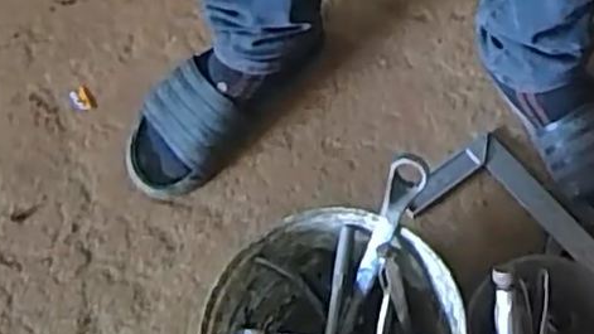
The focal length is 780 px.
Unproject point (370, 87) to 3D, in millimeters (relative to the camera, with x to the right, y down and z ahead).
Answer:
(83, -89, 870)

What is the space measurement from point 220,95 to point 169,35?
15.7 cm

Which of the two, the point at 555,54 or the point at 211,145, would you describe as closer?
the point at 555,54

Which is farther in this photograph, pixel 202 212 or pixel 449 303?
pixel 202 212

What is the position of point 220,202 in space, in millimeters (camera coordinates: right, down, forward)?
(-78, 37, 839)

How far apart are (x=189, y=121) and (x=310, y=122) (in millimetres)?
130

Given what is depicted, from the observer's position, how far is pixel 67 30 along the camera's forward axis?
964 millimetres

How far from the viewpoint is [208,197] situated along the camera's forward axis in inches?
33.20

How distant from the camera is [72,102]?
91.6 cm

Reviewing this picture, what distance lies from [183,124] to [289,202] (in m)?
0.135

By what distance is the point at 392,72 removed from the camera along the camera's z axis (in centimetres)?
87.1

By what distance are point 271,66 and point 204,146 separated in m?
0.108

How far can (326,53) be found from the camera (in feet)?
2.922

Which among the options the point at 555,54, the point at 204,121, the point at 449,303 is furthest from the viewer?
the point at 204,121

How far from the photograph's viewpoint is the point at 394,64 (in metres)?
0.872

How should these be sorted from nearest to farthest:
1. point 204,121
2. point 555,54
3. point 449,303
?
point 449,303 < point 555,54 < point 204,121

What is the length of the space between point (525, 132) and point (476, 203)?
0.096 metres

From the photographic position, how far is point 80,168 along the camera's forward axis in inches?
34.91

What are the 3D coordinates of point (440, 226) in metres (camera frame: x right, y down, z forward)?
(0.149, 0.061, 0.795)

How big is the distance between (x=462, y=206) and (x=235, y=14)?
0.297 meters

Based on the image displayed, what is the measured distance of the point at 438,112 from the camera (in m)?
0.843

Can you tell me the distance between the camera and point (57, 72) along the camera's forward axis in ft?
3.081
